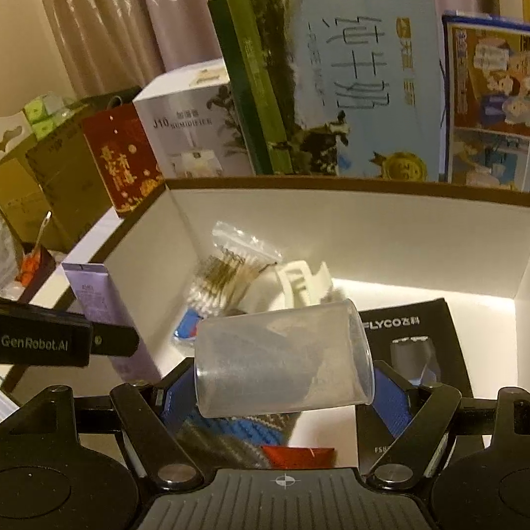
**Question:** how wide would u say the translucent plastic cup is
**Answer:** 0.038 metres

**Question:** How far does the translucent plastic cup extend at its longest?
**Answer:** 0.064 metres

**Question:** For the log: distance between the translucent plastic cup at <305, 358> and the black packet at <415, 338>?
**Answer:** 0.145 metres

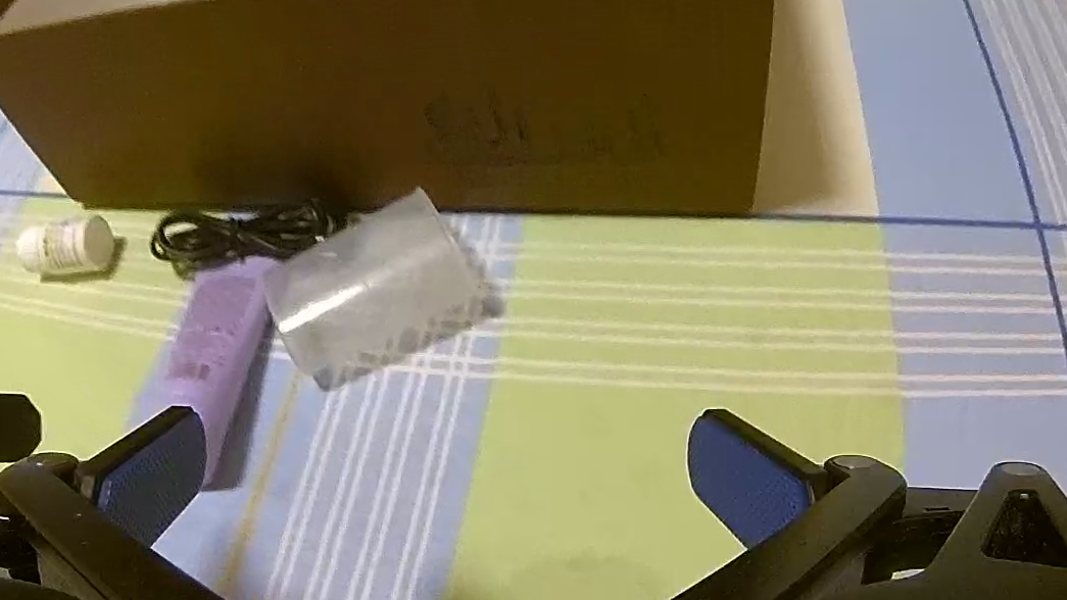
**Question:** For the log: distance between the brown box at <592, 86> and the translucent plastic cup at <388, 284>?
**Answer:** 0.100 metres

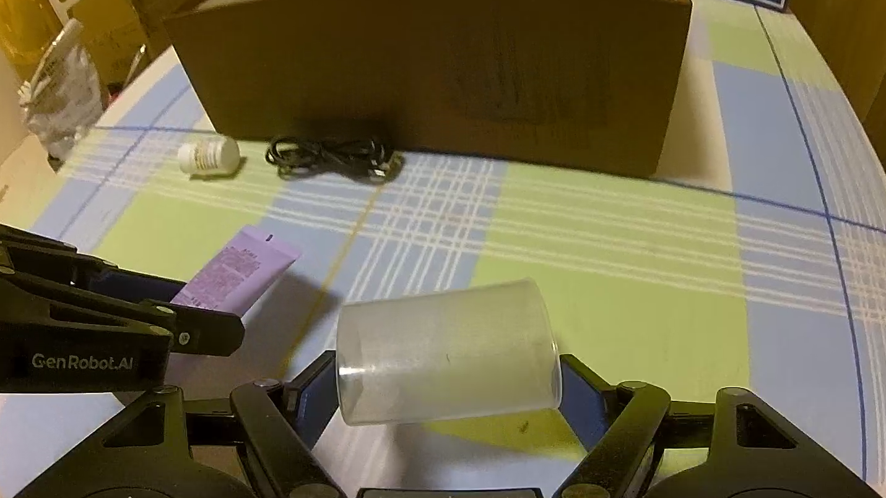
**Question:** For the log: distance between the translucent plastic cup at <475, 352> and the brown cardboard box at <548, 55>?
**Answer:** 0.162 metres

